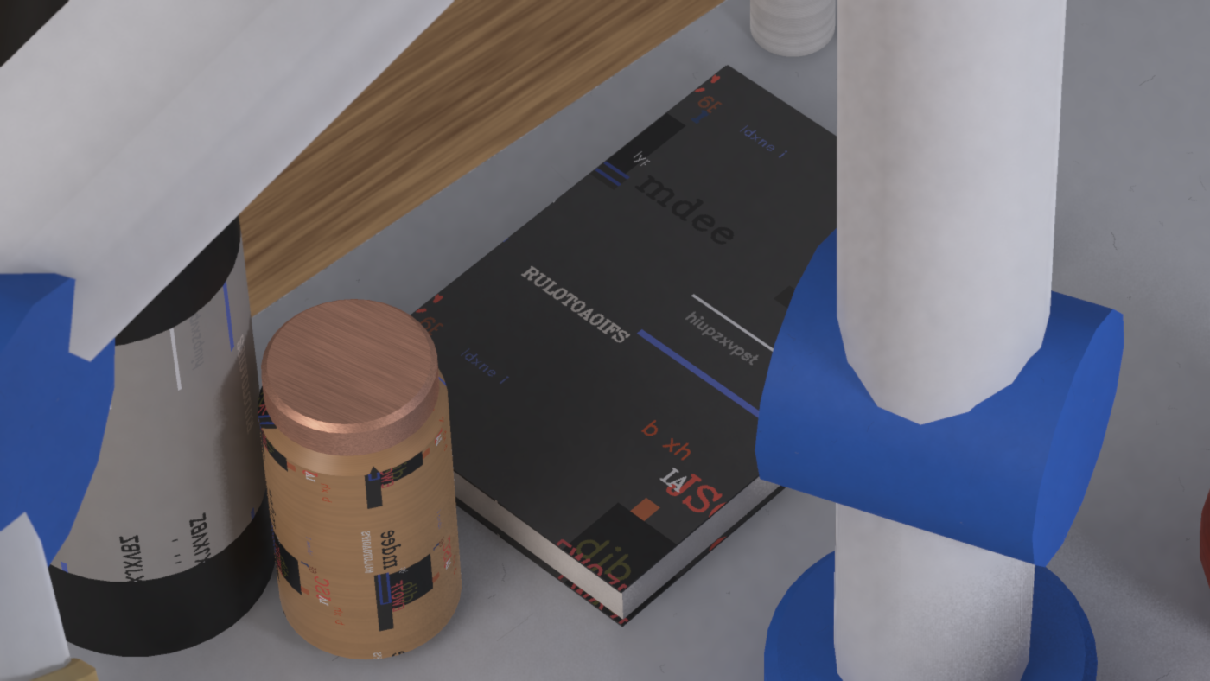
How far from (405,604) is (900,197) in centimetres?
29.8

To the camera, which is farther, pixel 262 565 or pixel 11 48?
pixel 262 565

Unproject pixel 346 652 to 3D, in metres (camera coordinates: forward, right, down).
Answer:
(1.648, -0.084, 0.102)

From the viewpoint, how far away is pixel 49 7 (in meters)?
1.47

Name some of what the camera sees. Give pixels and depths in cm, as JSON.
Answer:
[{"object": "book", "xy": [636, 345], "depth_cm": 171.8}]

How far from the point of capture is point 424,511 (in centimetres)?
160.6

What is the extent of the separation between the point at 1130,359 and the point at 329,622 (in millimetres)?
298

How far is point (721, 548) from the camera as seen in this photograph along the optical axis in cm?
168.4

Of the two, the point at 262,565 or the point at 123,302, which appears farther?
the point at 262,565

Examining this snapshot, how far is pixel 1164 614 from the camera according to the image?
166.1 cm

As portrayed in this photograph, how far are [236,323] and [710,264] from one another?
0.22m

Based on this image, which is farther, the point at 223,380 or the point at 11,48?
the point at 223,380

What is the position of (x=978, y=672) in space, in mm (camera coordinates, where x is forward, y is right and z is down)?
(1573, 116, 103)

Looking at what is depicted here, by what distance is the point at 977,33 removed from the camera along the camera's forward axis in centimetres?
134.8

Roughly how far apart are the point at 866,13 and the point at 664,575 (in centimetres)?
35.5

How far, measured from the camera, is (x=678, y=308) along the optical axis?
1728 mm

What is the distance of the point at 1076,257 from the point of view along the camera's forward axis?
1764 millimetres

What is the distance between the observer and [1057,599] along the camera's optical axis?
162.2 cm
